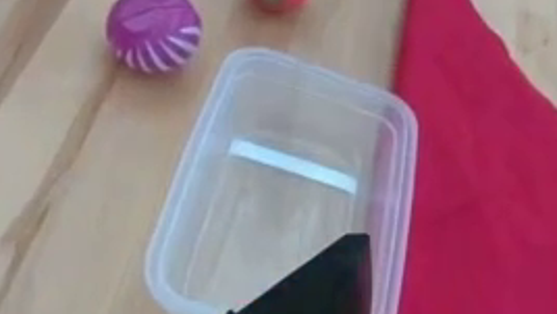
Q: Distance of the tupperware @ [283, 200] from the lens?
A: 415 mm
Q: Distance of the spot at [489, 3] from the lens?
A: 586 mm
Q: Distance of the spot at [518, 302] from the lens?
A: 408 mm
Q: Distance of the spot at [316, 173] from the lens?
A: 432 mm
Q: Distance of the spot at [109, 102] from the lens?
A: 427 mm
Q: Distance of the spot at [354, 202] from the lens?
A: 426 mm
